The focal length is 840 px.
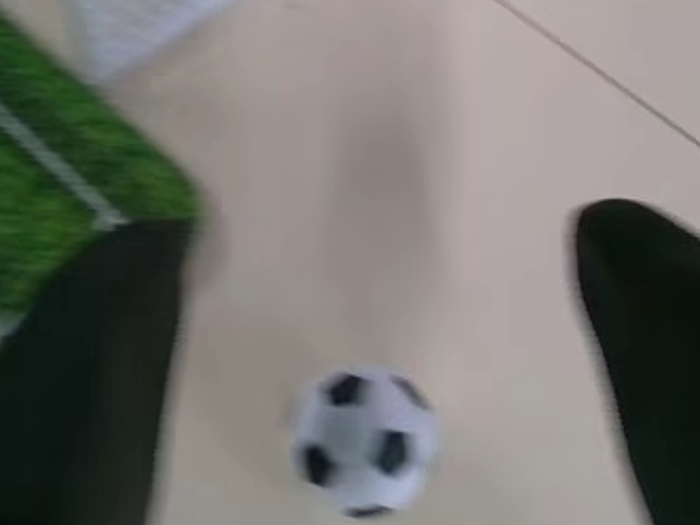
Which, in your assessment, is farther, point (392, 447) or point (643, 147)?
point (643, 147)

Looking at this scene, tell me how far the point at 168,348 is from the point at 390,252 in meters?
0.07

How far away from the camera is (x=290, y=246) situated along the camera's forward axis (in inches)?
6.25

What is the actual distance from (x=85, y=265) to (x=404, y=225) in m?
0.09

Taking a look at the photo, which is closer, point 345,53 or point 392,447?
point 392,447

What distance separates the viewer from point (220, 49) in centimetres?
17.8

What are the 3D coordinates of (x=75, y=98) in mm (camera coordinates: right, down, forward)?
(-56, -33, 166)

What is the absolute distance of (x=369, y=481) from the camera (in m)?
0.13

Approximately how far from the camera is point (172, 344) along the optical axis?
9.5 cm

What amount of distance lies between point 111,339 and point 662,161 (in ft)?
0.48

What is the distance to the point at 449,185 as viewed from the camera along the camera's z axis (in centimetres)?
17.2

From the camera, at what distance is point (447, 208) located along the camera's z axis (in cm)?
16.9

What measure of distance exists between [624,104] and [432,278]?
2.67 inches

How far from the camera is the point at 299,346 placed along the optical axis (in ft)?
0.48

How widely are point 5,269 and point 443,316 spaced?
0.08 meters

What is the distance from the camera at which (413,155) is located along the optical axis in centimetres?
17.4

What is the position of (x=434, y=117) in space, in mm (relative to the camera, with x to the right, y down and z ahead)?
(18, -32, 179)

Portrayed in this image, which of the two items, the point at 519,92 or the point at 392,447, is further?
the point at 519,92

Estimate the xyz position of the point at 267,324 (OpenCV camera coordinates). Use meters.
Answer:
(-0.015, 0.011, 0.149)

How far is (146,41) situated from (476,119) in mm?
73

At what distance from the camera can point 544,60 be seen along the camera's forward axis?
192mm
